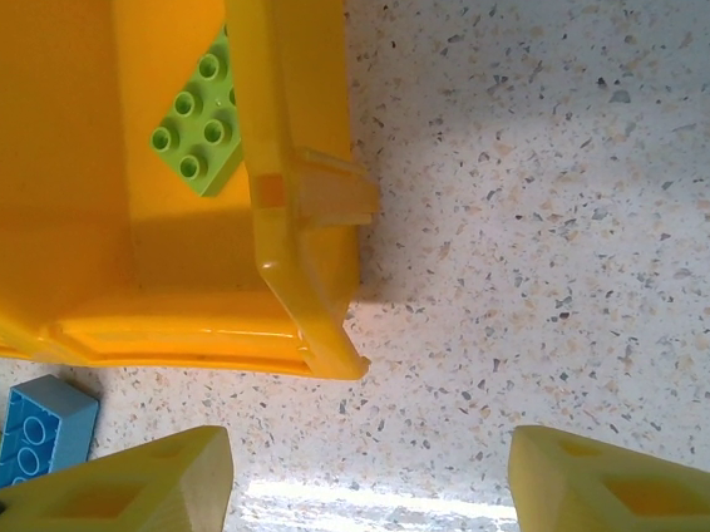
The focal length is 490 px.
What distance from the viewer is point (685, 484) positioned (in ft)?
0.216

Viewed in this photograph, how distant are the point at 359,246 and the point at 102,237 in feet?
0.337

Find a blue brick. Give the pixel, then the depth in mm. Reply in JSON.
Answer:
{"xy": [40, 428], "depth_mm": 222}

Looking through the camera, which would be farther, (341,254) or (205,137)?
(205,137)

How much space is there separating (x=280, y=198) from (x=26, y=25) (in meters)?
0.136

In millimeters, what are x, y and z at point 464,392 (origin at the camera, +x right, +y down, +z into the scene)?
(39, 44, 172)

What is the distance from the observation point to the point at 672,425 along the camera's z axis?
151 millimetres

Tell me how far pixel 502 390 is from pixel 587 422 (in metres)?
0.028

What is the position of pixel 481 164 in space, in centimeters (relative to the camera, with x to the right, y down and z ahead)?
(4.2, -3.3, 16.2)

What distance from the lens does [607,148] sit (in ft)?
0.488

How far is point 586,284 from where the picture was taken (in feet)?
0.508

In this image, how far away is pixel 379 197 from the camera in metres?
0.173

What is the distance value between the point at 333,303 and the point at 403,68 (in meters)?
0.088

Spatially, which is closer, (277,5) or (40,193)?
(277,5)

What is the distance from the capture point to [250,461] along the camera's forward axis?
0.206 m

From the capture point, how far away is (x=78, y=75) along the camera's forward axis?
18.7cm

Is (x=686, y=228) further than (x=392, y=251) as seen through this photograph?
No

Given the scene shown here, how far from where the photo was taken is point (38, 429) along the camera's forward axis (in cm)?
22.2
